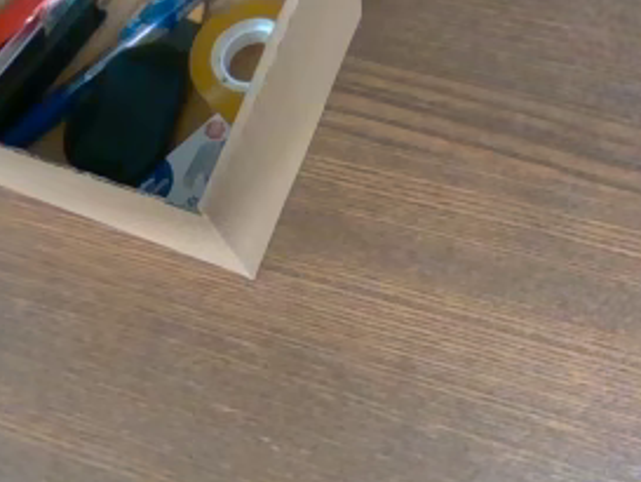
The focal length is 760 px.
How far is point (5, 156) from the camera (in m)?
0.262
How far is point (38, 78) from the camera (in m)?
0.359
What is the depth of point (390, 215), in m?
0.333
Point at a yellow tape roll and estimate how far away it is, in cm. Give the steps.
Location: (238, 29)
Endpoints: (206, 100), (247, 3)
Apparent span = sqrt((247 - 206)**2 + (100 - 3)**2) = 105 px
Physical span ~ 4.9 cm
Distance = focal length * physical span / apparent span = 760 * 4.9 / 105 = 35.5 cm
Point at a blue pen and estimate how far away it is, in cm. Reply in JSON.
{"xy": [165, 12], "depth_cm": 35.5}
